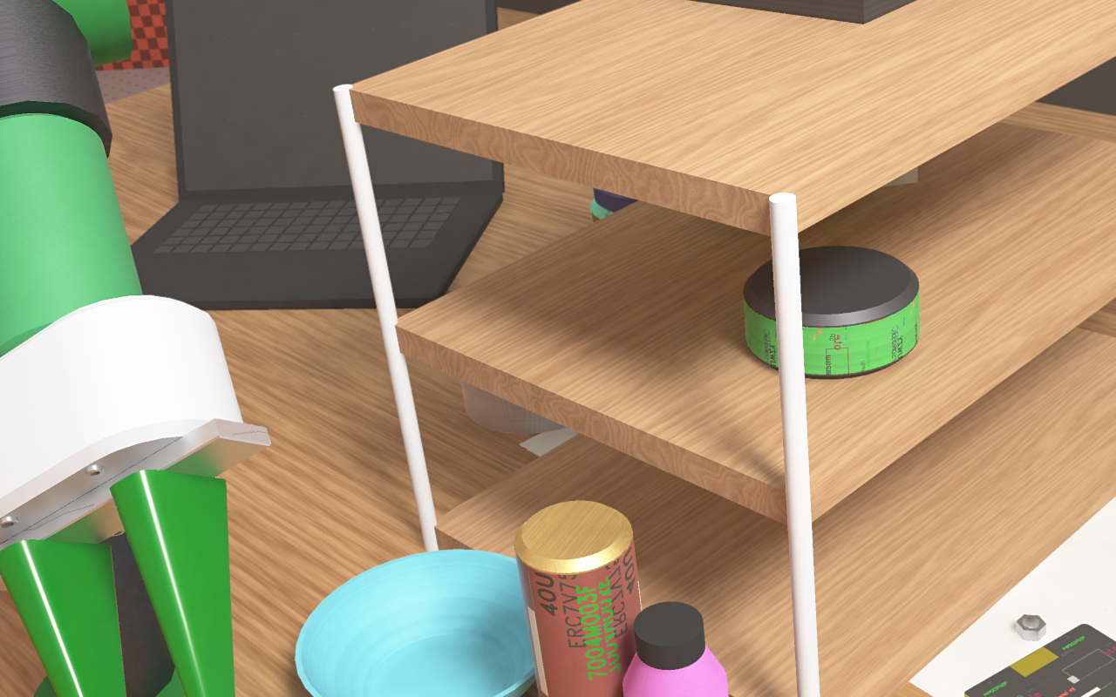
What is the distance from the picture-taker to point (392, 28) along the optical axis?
136.0cm

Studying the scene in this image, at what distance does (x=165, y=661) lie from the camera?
736 mm

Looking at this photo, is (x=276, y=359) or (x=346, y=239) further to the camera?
(x=346, y=239)

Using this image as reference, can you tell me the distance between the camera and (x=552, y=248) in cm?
87.0

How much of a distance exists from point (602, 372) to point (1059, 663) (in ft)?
0.885

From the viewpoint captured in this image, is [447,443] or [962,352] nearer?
[962,352]

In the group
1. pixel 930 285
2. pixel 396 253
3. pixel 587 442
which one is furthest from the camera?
pixel 396 253

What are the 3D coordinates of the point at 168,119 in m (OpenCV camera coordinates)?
(-0.461, -0.271, 1.722)

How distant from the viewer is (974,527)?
2.632 feet

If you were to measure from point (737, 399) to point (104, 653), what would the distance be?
35.6cm

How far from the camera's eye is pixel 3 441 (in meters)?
0.400

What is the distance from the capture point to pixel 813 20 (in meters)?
0.749

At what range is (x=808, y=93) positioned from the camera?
25.57 inches

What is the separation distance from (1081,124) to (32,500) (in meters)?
1.178

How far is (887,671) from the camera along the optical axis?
0.709 metres

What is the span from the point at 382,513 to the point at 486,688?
0.194 meters

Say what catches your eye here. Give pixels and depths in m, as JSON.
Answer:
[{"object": "laptop", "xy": [290, 162], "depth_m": 1.403}, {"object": "can", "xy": [840, 311], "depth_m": 0.679}]

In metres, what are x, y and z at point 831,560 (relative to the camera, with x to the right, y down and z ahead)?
(0.149, 0.116, 0.792)
